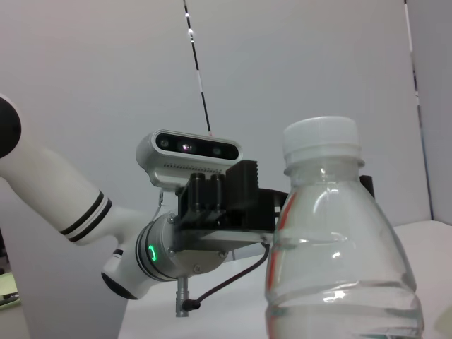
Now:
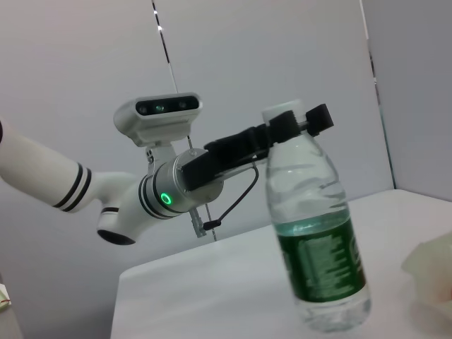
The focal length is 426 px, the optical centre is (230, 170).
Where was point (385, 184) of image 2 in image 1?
[422, 213]
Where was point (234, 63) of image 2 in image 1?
[265, 73]
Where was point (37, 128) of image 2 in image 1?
[59, 129]
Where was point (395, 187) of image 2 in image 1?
[432, 217]
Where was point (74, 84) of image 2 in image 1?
[100, 86]
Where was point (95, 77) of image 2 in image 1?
[122, 80]
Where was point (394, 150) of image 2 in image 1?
[433, 176]
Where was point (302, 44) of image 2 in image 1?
[340, 57]
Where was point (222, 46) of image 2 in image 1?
[254, 54]
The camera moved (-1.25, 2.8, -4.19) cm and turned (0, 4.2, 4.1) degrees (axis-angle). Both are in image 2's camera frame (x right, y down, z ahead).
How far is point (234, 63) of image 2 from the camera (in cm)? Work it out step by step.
Same point in image 1: (265, 73)
Lens distortion: small
With the camera's turn undone = (265, 73) rotated by (0, -4.2, -4.1) degrees = (227, 72)
Parallax in y = 72 - 63 = 9 px, too small to triangulate
Depth ≈ 85.6 cm
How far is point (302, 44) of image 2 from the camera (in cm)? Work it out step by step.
Same point in image 1: (340, 57)
Lens distortion: small
With the camera's turn undone = (340, 57) rotated by (0, -4.2, -4.1) degrees = (299, 52)
Parallax in y = 52 - 44 = 8 px, too small to triangulate
Depth ≈ 87.5 cm
